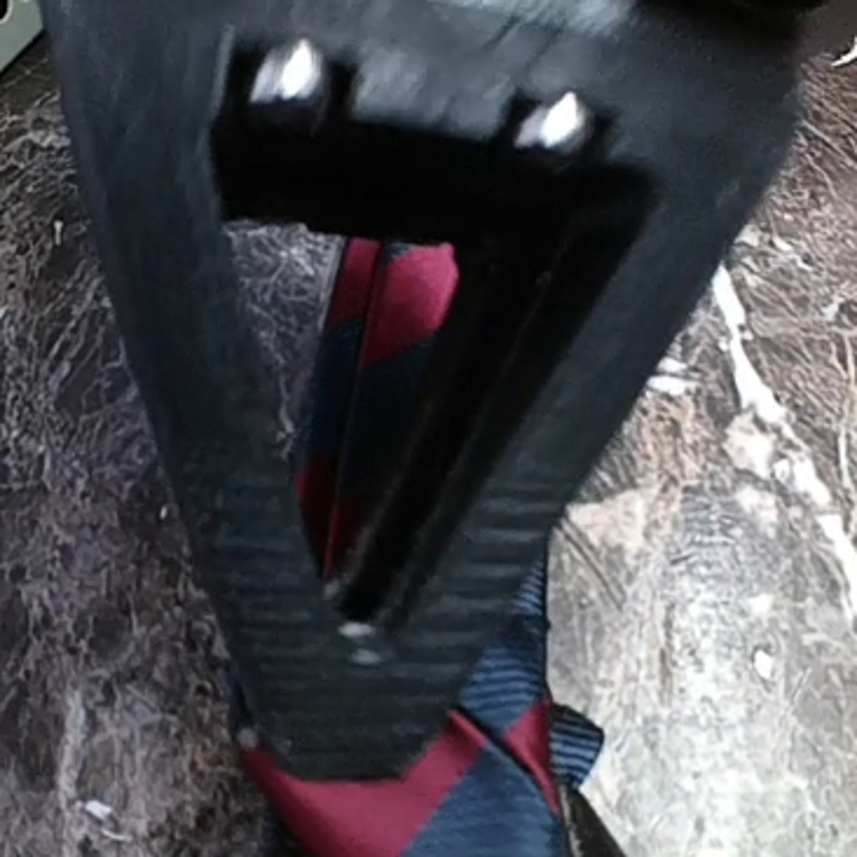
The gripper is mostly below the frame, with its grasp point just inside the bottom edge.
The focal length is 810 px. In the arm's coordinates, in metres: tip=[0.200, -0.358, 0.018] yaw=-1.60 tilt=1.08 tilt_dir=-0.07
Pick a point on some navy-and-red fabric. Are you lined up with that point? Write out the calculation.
Navy-and-red fabric: pixel (457, 834)
Spot straight below the gripper: (444, 829)
Offset right in the image ~ -0.001 m
Offset up in the image ~ -0.004 m
Image right, in the arm's axes = (cos(yaw), sin(yaw)) = (cos(-1.60), sin(-1.60)) = (-0.029, -1.000)
Image up, in the arm's axes = (-sin(yaw), cos(yaw)) = (1.000, -0.029)
Move = offset right * image right + offset up * image up = -0.001 * (-0.029, -1.000) + (-0.004) * (1.000, -0.029) = (-0.004, 0.001) m
New position = tip + move = (0.200, -0.358) + (-0.004, 0.001) = (0.196, -0.357) m
Distance to move = sqrt((-0.004)**2 + 0.001**2) = 0.004 m
Lined up (within 0.02 m)? 0.004 < 0.02, so yes
